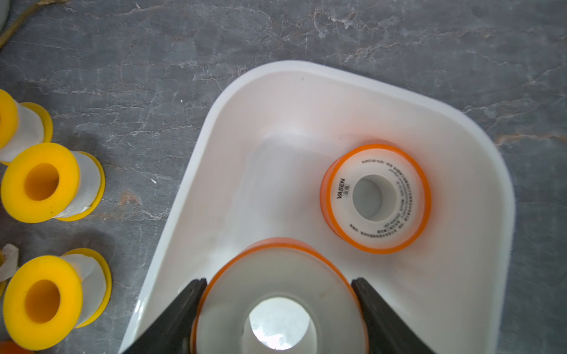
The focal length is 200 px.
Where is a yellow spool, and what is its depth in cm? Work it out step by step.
Pixel: (42, 181)
Opposite edges: (50, 142), (53, 217)
Size in the image = √((53 − 50)² + (217 − 142)²) = 75 px
True size ≈ 5.5 cm
Distance from the camera = focal length × true size ÷ size in the image = 200 × 5.5 ÷ 75 = 14.7 cm
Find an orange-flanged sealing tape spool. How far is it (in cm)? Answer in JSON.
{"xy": [375, 186], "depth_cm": 15.2}
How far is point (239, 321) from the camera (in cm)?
7.5
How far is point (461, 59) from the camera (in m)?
0.18
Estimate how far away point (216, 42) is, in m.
0.19
